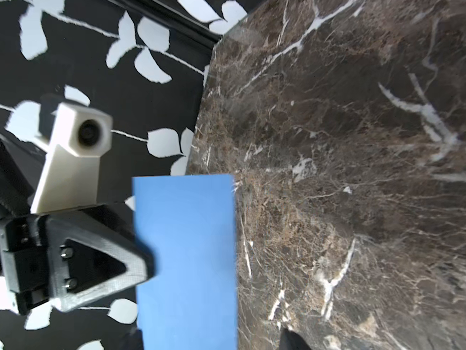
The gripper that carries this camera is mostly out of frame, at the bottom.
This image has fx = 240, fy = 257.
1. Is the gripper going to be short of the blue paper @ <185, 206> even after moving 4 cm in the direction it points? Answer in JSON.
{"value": true}
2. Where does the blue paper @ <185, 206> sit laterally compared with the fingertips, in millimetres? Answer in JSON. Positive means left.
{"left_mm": 13}
